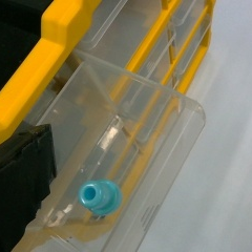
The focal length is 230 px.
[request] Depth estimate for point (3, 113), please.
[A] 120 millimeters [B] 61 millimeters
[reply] [A]
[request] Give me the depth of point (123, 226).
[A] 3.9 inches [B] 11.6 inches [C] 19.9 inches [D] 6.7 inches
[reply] [A]
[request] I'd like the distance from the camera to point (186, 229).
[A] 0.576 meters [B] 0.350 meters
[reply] [B]
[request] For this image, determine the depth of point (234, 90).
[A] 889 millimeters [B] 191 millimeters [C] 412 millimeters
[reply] [C]
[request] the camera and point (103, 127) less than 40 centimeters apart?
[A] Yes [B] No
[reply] [A]
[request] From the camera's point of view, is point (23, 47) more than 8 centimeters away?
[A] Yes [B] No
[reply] [A]
